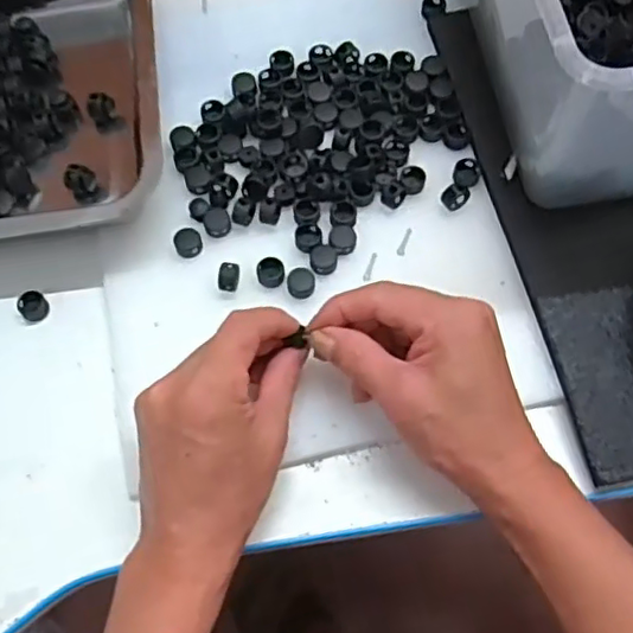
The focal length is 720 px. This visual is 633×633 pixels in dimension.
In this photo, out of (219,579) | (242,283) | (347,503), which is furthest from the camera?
(242,283)

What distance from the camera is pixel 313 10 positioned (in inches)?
20.88

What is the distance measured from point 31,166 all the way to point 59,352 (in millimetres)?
138

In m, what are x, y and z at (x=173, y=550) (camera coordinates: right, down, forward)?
(-0.068, 0.111, 0.337)

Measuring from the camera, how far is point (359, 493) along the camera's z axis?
1.310 ft

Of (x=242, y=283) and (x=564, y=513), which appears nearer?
(x=564, y=513)

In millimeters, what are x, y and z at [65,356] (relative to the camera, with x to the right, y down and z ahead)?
(-153, 24, 438)

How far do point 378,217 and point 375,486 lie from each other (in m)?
0.168

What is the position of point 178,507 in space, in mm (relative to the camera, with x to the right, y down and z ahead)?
(-66, 91, 340)

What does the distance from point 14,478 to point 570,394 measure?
1.051 feet

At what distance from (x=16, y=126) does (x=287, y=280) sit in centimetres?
21.4

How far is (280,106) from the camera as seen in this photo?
0.494m

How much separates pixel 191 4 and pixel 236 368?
0.326m

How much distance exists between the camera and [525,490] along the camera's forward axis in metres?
0.344

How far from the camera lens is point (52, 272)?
1.700 feet

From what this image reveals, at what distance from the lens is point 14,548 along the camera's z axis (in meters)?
0.393

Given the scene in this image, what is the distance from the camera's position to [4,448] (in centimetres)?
41.7

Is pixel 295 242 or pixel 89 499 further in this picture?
pixel 295 242

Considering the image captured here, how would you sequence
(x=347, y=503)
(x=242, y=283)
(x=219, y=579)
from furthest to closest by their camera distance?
(x=242, y=283), (x=347, y=503), (x=219, y=579)

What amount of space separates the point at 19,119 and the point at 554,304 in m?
0.364

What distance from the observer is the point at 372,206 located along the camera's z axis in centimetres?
46.1

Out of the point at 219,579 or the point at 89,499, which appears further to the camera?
the point at 89,499

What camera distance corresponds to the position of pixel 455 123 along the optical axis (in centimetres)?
48.8
